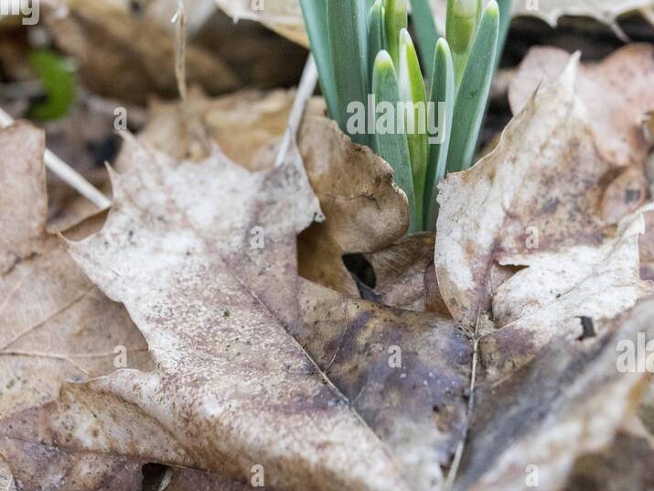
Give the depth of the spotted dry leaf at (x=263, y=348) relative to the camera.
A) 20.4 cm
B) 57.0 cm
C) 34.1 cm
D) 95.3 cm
A)
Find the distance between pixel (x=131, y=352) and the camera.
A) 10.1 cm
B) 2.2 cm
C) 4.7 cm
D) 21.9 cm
D)
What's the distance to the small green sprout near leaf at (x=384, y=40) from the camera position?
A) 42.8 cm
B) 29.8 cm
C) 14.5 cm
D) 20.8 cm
D)
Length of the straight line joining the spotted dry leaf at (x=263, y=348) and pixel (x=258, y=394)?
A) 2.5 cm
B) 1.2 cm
B)
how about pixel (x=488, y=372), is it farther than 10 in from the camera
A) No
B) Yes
A)
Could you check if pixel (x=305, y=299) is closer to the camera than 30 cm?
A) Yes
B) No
A)
